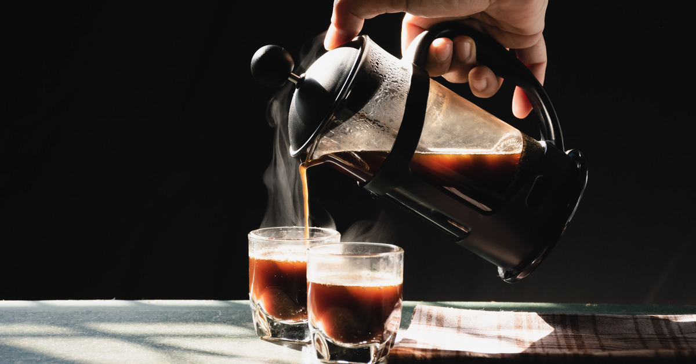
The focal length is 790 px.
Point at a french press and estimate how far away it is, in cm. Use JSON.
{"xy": [435, 145], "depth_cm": 42.9}
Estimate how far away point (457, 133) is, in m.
0.437
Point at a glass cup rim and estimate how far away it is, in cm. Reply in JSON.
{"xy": [330, 254], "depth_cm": 43.4}
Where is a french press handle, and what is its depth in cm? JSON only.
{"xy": [500, 68], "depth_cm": 48.6}
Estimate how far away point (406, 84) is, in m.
0.424
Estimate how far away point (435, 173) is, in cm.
42.7
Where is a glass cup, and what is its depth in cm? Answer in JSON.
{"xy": [282, 280], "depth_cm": 47.8}
